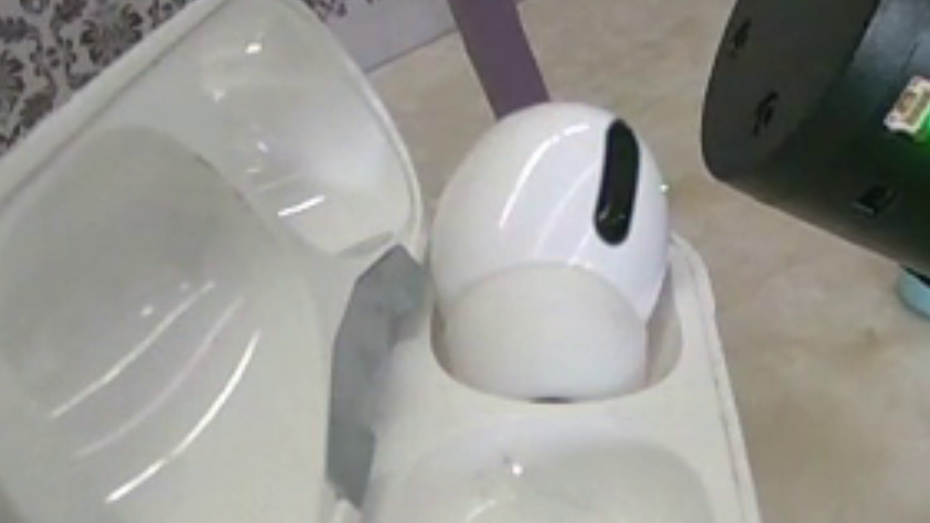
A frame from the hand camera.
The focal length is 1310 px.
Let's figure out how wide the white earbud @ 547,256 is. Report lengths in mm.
15 millimeters
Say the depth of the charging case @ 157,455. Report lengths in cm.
6 centimeters
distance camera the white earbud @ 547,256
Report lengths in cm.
8 centimeters
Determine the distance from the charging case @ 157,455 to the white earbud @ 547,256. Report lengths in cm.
3 centimeters
